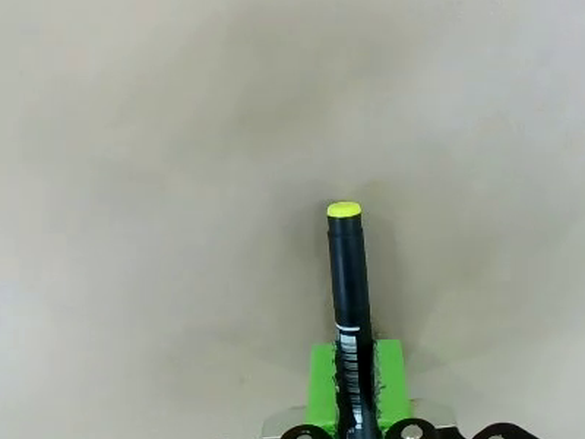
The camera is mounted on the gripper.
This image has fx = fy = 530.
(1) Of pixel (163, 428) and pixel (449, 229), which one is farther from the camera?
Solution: pixel (163, 428)
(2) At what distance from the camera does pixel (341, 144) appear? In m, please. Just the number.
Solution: 0.149
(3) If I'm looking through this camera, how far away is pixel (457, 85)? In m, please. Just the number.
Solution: 0.139
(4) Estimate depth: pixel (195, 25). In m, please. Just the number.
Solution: 0.144
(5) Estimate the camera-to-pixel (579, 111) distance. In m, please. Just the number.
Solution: 0.135
